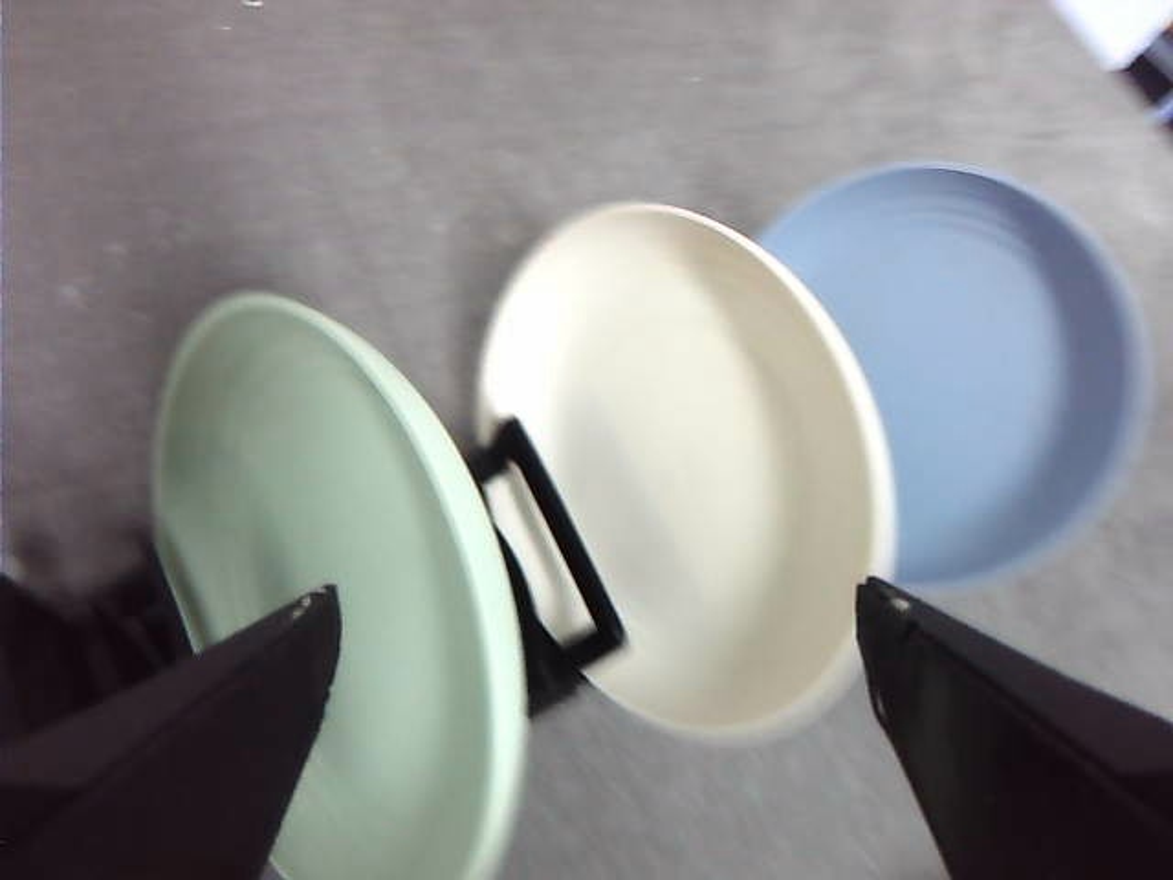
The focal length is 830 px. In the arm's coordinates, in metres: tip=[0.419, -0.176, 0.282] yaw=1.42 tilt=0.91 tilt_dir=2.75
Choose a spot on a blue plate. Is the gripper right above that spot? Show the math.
Blue plate: pixel (983, 367)
Going straight down, the gripper lands at: (480, 758)
Offset right in the picture ≈ 0.229 m
Offset up in the picture ≈ 0.189 m
Picture right, in the arm's axes = (cos(yaw), sin(yaw)) = (cos(1.42), sin(1.42)) = (0.150, 0.989)
Picture up, in the arm's axes = (-sin(yaw), cos(yaw)) = (-0.989, 0.150)
Move = offset right × picture right + offset up × picture up = 0.229 × (0.150, 0.989) + 0.189 × (-0.989, 0.150) = (-0.153, 0.255) m
Target = tip + move = (0.419, -0.176) + (-0.153, 0.255) = (0.266, 0.079) m
Length of the move = √((-0.153)² + 0.255²) = 0.297 m
Lined up (within 0.02 m)? 0.297 ≥ 0.02, so no
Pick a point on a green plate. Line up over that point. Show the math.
Green plate: pixel (339, 477)
Going straight down, the gripper lands at: (480, 758)
Offset right in the picture ≈ -0.047 m
Offset up in the picture ≈ 0.087 m
Picture right, in the arm's axes = (cos(yaw), sin(yaw)) = (cos(1.42), sin(1.42)) = (0.150, 0.989)
Picture up, in the arm's axes = (-sin(yaw), cos(yaw)) = (-0.989, 0.150)
Move = offset right × picture right + offset up × picture up = -0.047 × (0.150, 0.989) + 0.087 × (-0.989, 0.150) = (-0.093, -0.033) m
Target = tip + move = (0.419, -0.176) + (-0.093, -0.033) = (0.326, -0.209) m
Length of the move = √((-0.093)² + (-0.033)²) = 0.099 m
Lined up before moving (within 0.02 m)? 0.099 ≥ 0.02, so no
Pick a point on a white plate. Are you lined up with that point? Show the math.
White plate: pixel (686, 461)
Going straight down, the gripper lands at: (480, 758)
Offset right in the picture ≈ 0.082 m
Offset up in the picture ≈ 0.123 m
Picture right, in the arm's axes = (cos(yaw), sin(yaw)) = (cos(1.42), sin(1.42)) = (0.150, 0.989)
Picture up, in the arm's axes = (-sin(yaw), cos(yaw)) = (-0.989, 0.150)
Move = offset right × picture right + offset up × picture up = 0.082 × (0.150, 0.989) + 0.123 × (-0.989, 0.150) = (-0.109, 0.100) m
Target = tip + move = (0.419, -0.176) + (-0.109, 0.100) = (0.310, -0.076) m
Length of the move = √((-0.109)² + 0.100²) = 0.148 m
Lined up (within 0.02 m)? 0.148 ≥ 0.02, so no
